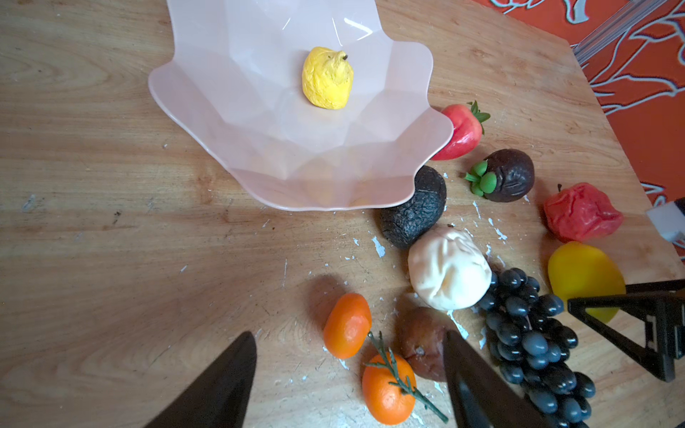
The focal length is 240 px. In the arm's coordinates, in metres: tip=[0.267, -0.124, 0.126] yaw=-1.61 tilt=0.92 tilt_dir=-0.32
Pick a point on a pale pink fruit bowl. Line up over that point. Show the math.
Pale pink fruit bowl: at (308, 156)
Spot straight below the gripper: (297, 329)
Offset right in the image ≈ -0.003 m
Offset up in the image ≈ 0.145 m
Image right, in the arm's axes = (cos(yaw), sin(yaw)) = (cos(-1.61), sin(-1.61)) = (-0.039, -0.999)
Image up, in the arm's axes = (-sin(yaw), cos(yaw)) = (0.999, -0.039)
Move = offset right · image right + offset up · image up = -0.003 · (-0.039, -0.999) + 0.145 · (0.999, -0.039) = (0.145, -0.003) m
Target = tip + move = (0.267, -0.124) + (0.145, -0.003) = (0.412, -0.127) m
Distance to move = √(0.145² + (-0.003)²) = 0.145 m
Lined up before moving (within 0.02 m)? 0.145 ≥ 0.02, so no
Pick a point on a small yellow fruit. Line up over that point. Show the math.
Small yellow fruit: at (326, 70)
Spot straight below the gripper: (297, 329)
Offset right in the image ≈ 0.003 m
Offset up in the image ≈ 0.213 m
Image right, in the arm's axes = (cos(yaw), sin(yaw)) = (cos(-1.61), sin(-1.61)) = (-0.039, -0.999)
Image up, in the arm's axes = (-sin(yaw), cos(yaw)) = (0.999, -0.039)
Move = offset right · image right + offset up · image up = 0.003 · (-0.039, -0.999) + 0.213 · (0.999, -0.039) = (0.213, -0.011) m
Target = tip + move = (0.267, -0.124) + (0.213, -0.011) = (0.480, -0.135) m
Distance to move = √(0.213² + (-0.011)²) = 0.213 m
Lined up before moving (within 0.02 m)? 0.213 ≥ 0.02, so no
